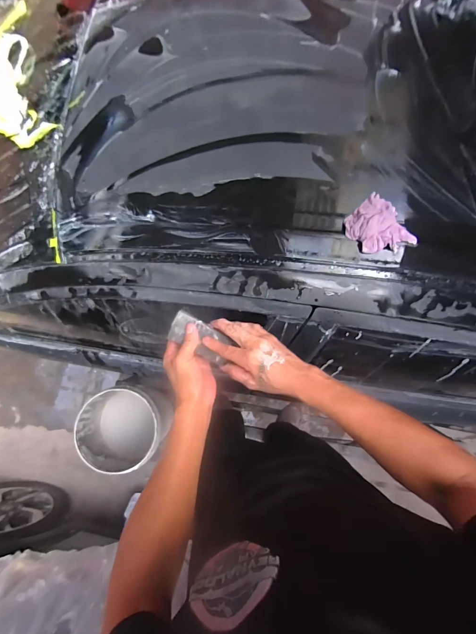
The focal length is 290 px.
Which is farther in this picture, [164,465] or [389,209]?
[389,209]

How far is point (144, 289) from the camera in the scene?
2.072ft

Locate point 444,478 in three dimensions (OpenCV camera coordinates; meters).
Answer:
(0.240, 0.189, 0.332)

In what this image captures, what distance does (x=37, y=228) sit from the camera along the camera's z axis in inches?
27.30

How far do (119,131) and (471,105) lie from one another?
2.477 feet

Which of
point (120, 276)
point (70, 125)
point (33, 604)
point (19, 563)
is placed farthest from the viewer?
point (19, 563)

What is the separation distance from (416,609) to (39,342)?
1181 millimetres

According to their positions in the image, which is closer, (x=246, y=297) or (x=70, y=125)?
(x=246, y=297)

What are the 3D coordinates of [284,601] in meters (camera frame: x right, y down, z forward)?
(0.054, 0.332, 0.326)

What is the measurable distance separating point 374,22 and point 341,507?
36.78 inches

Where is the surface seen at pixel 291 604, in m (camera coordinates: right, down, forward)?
(0.061, 0.333, 0.324)

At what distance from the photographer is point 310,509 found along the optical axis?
365 mm

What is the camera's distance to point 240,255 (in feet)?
1.96

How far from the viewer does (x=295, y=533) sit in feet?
1.18

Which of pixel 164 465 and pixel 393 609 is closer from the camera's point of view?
pixel 393 609

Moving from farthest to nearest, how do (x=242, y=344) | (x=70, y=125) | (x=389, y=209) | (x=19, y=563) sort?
1. (x=19, y=563)
2. (x=70, y=125)
3. (x=389, y=209)
4. (x=242, y=344)

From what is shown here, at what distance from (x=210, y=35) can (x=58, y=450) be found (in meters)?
2.07

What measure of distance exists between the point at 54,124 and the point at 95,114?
0.11 m

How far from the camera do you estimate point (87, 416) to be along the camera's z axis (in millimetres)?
1078

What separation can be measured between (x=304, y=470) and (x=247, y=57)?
84.4cm

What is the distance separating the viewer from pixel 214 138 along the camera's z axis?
2.012ft

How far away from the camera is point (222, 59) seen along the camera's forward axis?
661 millimetres

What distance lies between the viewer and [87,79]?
27.72 inches
